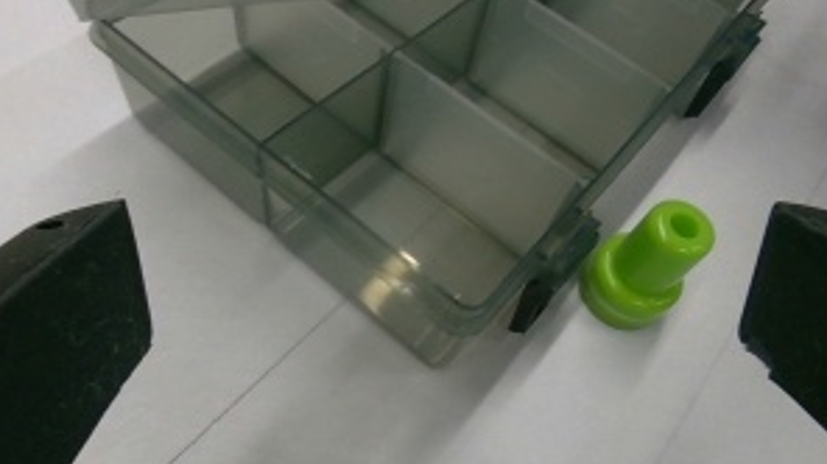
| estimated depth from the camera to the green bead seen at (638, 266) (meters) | 0.16 |
